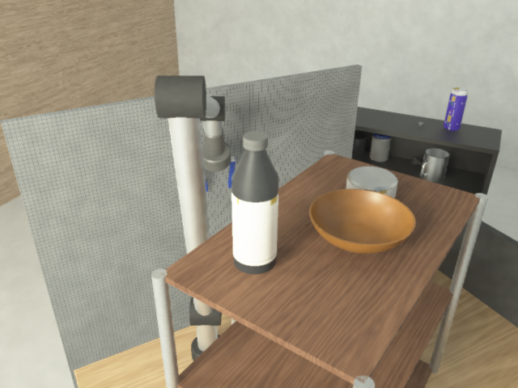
Operator: Can you tell how far the bowl seen at (362, 220) is from the camera, in cm?
Robot: 75.7 cm
Operator: In terms of distance to the camera, which is greater: the point at (198, 317) or the can seen at (372, 180)?
Robot: the point at (198, 317)
Operator: Pick the farther one: the bottle seen at (255, 207) or the point at (437, 370).
Robot: the point at (437, 370)
Operator: Which of the point at (87, 314) and the point at (226, 19) is at the greater distance from the camera?
Robot: the point at (226, 19)
Operator: From the camera's point of view, which is nearer: the point at (203, 327) or the point at (332, 370)?
Robot: the point at (332, 370)
Operator: Does the point at (188, 38) lie beyond 200 cm of the camera? Return a boolean.
Robot: true
Operator: Tell me how far it is between the can seen at (372, 180) and the bowl seen at (362, 220). Report lengths in cm.
Robot: 8.7 cm
